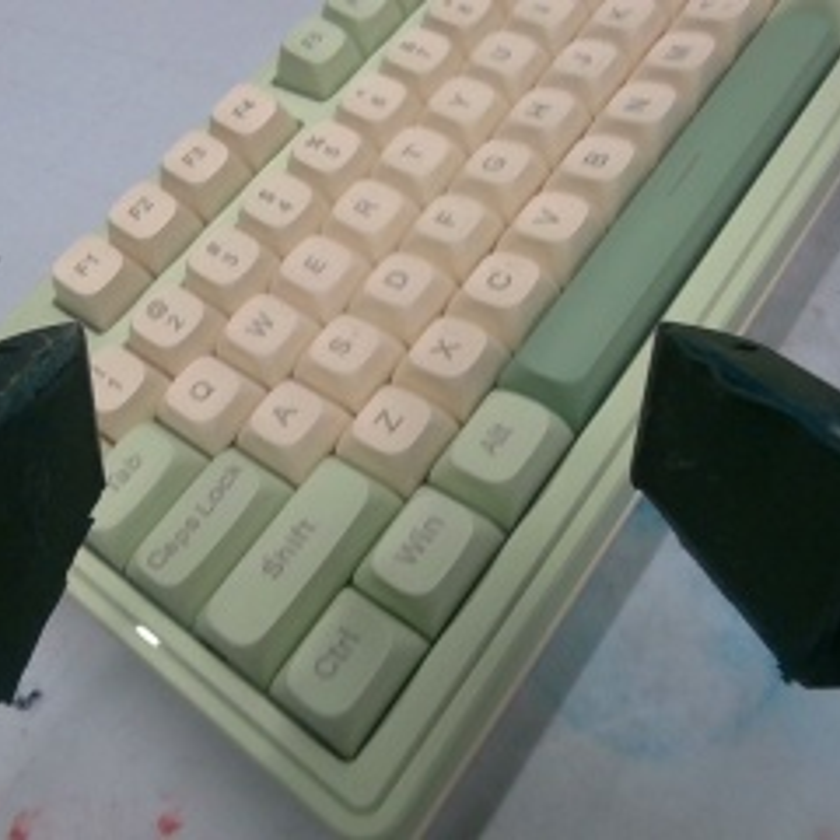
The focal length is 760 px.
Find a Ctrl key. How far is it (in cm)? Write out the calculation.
Location: (351, 663)
Endpoints: (308, 727), (386, 616)
Size in the image = √((386 − 308)² + (727 − 616)²) = 136 px
Physical size ≈ 2.2 cm
Depth = focal length × physical size ÷ size in the image = 760 × 2.2 ÷ 136 = 12.3 cm
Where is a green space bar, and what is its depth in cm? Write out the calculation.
Location: (572, 358)
Endpoints: (655, 171), (722, 221)
Size in the image = √((722 − 655)² + (221 − 171)²) = 84 px
Physical size ≈ 1.7 cm
Depth = focal length × physical size ÷ size in the image = 760 × 1.7 ÷ 84 = 15.4 cm
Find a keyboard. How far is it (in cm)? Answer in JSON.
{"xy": [502, 180], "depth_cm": 16.6}
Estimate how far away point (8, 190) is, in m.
0.270
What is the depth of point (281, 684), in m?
0.125
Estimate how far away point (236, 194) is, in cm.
18.8
